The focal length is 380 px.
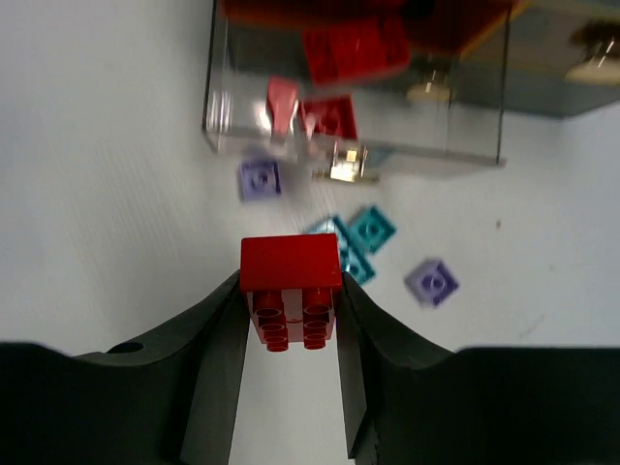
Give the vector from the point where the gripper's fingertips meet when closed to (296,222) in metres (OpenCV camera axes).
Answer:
(-0.006, -0.031, 0.186)

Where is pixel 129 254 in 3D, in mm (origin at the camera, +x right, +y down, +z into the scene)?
(-151, 13, 315)

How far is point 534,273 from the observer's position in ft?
1.223

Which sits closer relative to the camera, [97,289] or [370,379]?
[370,379]

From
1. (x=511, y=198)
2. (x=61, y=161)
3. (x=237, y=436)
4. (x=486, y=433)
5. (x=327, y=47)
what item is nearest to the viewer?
(x=486, y=433)

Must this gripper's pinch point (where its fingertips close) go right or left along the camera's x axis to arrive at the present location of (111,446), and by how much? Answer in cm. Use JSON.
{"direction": "left", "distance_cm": 2.0}

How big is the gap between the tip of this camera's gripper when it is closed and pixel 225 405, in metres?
0.058

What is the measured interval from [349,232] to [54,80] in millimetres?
270

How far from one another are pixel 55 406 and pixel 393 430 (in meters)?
0.046

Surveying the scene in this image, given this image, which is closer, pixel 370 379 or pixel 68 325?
pixel 370 379

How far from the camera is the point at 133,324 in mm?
316

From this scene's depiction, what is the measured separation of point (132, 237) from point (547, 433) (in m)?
0.331

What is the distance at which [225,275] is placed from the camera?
1.074 ft

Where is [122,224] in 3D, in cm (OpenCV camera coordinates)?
(-15.6, -1.2, 31.4)

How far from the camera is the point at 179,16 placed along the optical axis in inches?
12.46

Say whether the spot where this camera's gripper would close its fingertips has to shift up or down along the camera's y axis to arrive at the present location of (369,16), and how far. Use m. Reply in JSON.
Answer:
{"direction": "up", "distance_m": 0.153}

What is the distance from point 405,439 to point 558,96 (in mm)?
356

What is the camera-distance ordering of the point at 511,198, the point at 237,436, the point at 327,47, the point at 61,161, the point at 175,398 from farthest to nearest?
the point at 511,198 > the point at 237,436 > the point at 61,161 > the point at 327,47 > the point at 175,398

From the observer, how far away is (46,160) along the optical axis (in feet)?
0.996

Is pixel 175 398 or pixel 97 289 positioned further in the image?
pixel 97 289

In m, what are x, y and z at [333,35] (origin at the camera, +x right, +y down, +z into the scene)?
(0.014, -0.123, 0.229)

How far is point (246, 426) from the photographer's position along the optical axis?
0.333 m

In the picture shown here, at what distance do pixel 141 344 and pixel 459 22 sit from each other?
0.896 feet

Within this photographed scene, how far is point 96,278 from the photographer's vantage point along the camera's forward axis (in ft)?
1.021

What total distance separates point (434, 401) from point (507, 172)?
1.234 feet

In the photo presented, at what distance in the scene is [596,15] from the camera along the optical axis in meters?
0.207

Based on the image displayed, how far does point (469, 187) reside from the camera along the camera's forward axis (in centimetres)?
36.0
